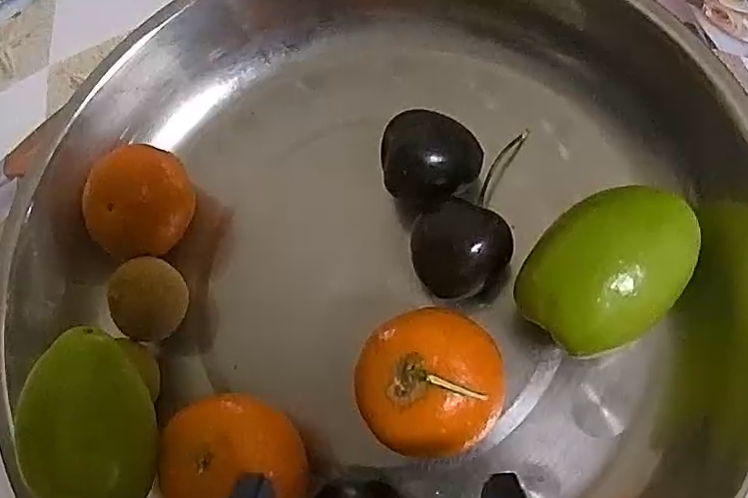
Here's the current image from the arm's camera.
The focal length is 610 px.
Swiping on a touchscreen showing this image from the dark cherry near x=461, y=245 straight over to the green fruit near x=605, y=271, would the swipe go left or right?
right
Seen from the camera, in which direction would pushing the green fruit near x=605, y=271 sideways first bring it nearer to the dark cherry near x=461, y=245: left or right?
left
